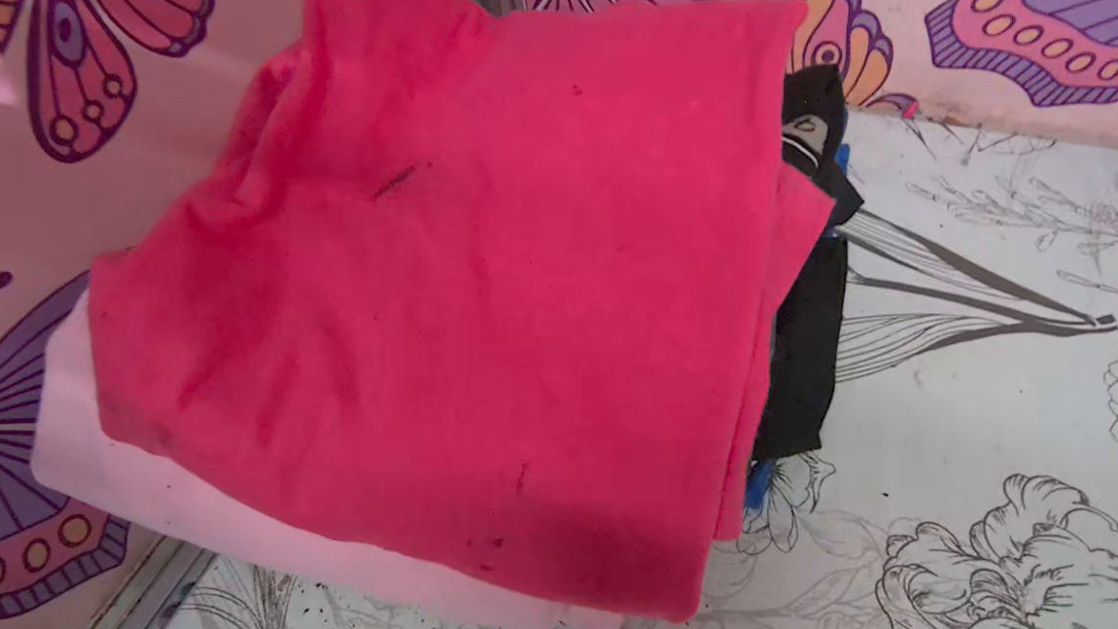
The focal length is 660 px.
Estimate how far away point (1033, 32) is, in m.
0.370
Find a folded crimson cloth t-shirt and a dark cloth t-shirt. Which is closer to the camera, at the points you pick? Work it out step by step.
Folded crimson cloth t-shirt: pixel (469, 278), depth ~ 22.4 cm
Dark cloth t-shirt: pixel (805, 346), depth ~ 27.7 cm
Depths: 22.4 < 27.7
Closer to the camera: folded crimson cloth t-shirt
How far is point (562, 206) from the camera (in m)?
0.232
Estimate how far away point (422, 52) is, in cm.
27.1
